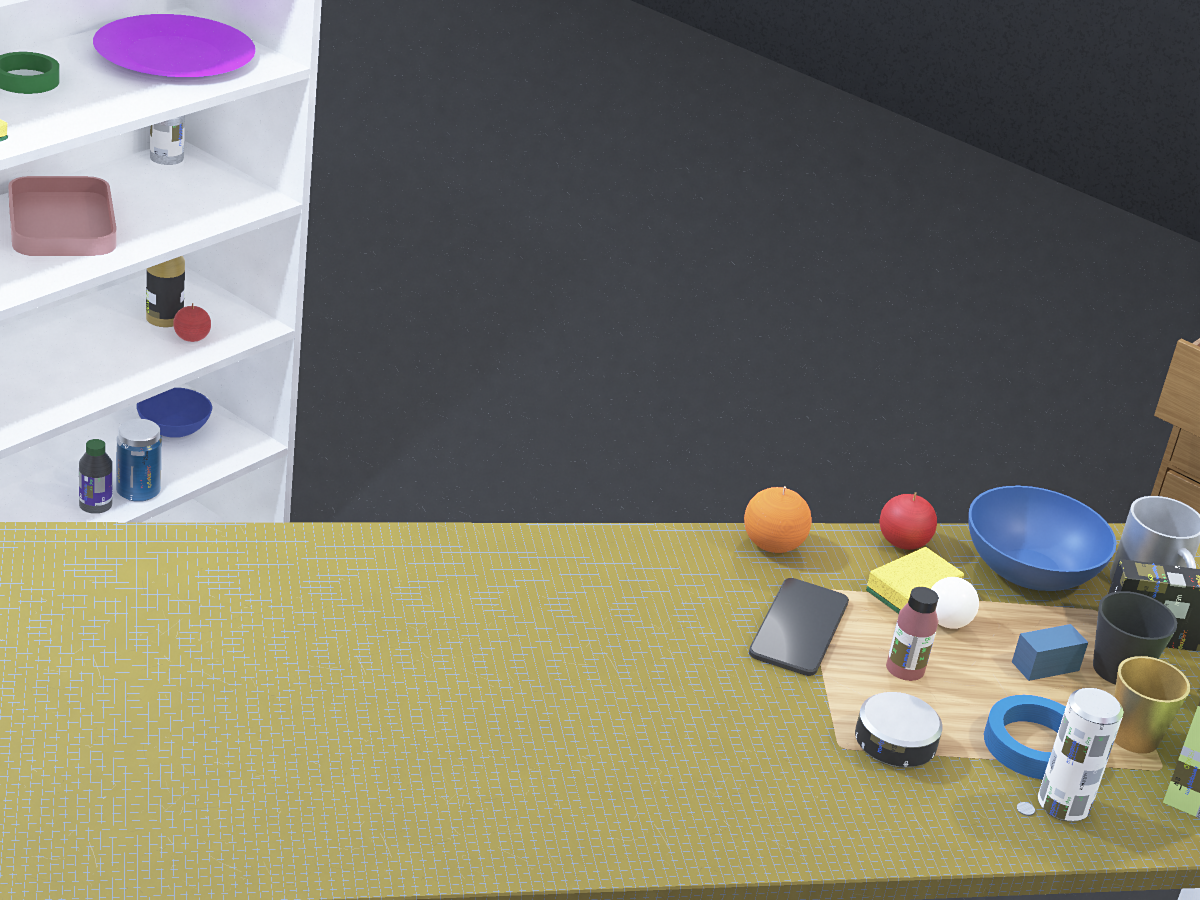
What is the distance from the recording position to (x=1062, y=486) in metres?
4.269

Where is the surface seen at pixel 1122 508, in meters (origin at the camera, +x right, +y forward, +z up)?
(1.047, 4.228, -0.117)

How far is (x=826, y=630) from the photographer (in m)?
2.294

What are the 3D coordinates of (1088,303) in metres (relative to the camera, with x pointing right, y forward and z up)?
(1.152, 4.977, 0.346)

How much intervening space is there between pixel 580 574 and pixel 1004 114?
3578 millimetres

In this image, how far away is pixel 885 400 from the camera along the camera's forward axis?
446.9cm

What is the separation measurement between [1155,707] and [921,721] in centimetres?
24.1

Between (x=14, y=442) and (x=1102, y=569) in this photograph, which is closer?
(x=1102, y=569)

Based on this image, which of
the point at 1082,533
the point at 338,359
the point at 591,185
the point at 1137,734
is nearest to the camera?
the point at 1137,734

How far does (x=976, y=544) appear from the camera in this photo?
241.2cm

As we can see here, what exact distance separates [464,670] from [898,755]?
0.449m

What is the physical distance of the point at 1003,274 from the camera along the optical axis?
504.9 cm

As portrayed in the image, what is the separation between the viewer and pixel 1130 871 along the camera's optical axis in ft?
6.712

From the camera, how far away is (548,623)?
7.398 feet

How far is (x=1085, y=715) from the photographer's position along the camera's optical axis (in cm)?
202.4

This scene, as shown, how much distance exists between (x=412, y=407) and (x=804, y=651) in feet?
6.740

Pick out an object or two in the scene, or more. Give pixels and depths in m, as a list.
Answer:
- sponge (907, 576): 2.366 m
- cup (1147, 701): 2.150 m

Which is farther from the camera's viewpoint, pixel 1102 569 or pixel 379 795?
pixel 1102 569
